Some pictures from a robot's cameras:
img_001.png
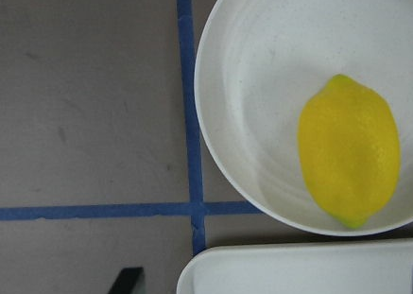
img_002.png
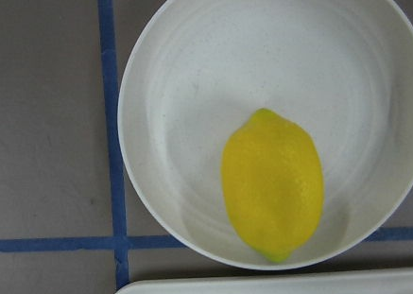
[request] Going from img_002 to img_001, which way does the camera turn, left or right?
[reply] Left.
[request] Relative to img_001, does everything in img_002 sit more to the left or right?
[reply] Left.
